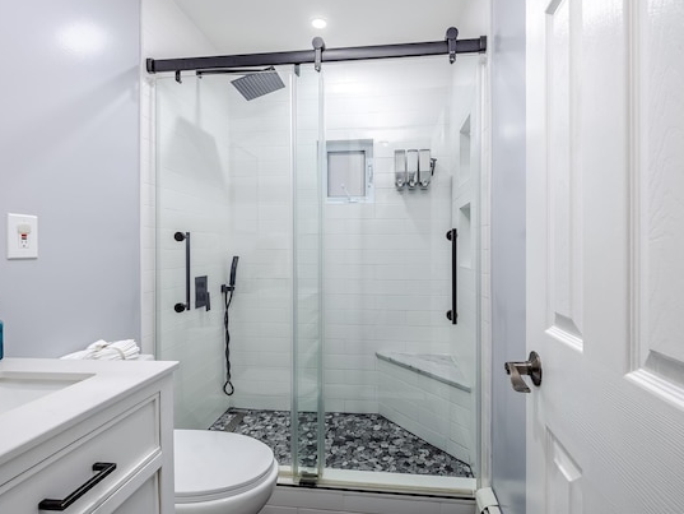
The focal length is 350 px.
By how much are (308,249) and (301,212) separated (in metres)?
0.19

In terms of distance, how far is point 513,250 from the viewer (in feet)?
3.89

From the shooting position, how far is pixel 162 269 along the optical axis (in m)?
1.79

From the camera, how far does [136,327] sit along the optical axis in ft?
5.41

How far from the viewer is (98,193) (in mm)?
1385

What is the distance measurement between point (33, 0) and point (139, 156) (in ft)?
2.05

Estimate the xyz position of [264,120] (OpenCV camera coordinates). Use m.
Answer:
(-0.43, -0.76, 1.98)

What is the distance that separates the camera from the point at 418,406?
190 cm

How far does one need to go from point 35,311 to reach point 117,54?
107 cm

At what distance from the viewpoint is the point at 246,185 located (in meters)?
2.04

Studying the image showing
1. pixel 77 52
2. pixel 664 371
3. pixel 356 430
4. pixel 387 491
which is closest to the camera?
pixel 664 371

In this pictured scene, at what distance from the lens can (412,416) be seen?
1909 millimetres

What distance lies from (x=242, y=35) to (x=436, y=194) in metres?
1.52

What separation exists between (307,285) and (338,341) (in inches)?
17.0

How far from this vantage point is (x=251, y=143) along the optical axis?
2029mm

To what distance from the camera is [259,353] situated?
2.01 metres

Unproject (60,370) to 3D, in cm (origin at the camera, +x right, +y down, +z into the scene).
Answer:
(-63, 25, 82)

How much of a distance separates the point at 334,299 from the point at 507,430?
3.59 feet

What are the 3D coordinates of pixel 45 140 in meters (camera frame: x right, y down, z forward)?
(-0.93, -0.36, 1.14)

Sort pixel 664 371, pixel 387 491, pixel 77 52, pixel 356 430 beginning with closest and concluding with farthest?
pixel 664 371
pixel 77 52
pixel 387 491
pixel 356 430

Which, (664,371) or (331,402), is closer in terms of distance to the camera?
(664,371)

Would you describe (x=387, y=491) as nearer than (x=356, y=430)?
Yes

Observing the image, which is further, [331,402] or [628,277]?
[331,402]
